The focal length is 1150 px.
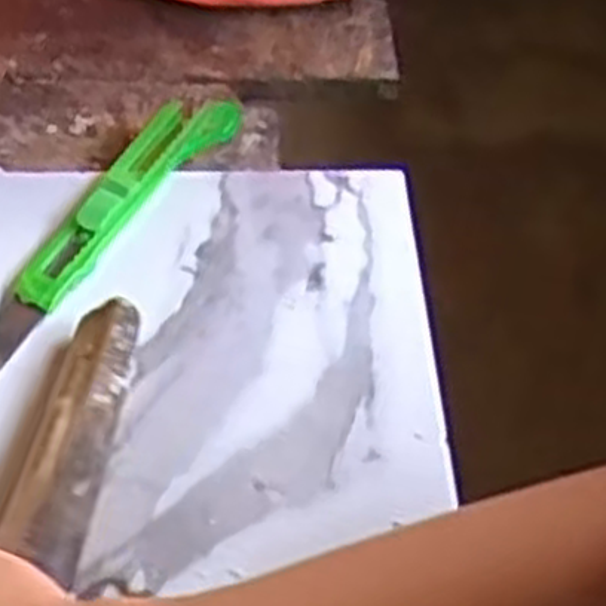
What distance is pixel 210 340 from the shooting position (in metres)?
0.49

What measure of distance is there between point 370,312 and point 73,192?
14.6 centimetres

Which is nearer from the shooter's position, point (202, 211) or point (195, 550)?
point (195, 550)

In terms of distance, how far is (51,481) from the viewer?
409 mm

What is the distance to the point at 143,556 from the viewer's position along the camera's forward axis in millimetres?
436

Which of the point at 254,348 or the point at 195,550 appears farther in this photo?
the point at 254,348

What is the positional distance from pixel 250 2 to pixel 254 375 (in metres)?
0.22

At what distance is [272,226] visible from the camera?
523mm

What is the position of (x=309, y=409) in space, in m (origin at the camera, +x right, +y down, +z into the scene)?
(0.002, 0.042, 0.478)

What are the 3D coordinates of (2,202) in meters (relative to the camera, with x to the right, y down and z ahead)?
(-0.141, -0.046, 0.526)

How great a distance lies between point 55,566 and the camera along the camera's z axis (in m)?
0.40

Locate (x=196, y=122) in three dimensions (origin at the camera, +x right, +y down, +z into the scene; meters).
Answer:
(-0.050, -0.086, 0.540)

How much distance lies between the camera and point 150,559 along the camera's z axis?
0.44 m

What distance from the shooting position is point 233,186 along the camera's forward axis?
535 mm

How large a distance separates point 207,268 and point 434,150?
47.49 inches

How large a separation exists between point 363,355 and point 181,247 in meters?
0.09

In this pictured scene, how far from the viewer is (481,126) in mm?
1688

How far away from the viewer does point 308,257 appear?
0.52 metres

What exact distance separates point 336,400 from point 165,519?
86 millimetres

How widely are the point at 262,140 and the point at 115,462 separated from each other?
0.666 feet
